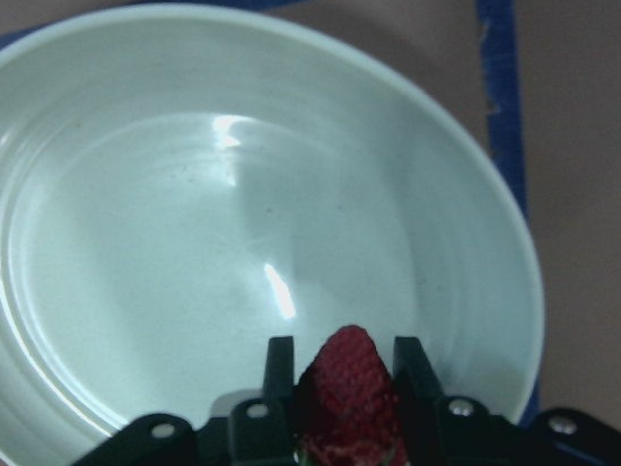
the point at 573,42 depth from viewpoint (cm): 14.8
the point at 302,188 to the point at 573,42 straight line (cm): 8.7
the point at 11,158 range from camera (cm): 15.7
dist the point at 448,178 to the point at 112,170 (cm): 10.1
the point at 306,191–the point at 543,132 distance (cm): 7.3
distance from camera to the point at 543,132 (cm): 15.8
